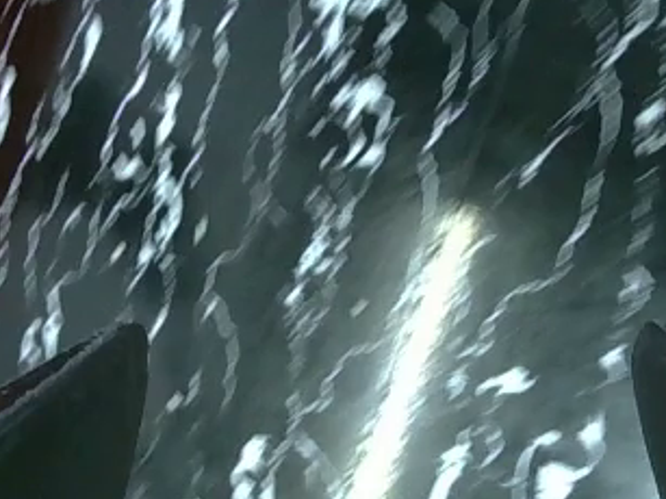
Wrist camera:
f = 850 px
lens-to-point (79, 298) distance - 50.5 centimetres.
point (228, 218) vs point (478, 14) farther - Point (228, 218).
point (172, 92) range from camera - 47.0 centimetres.
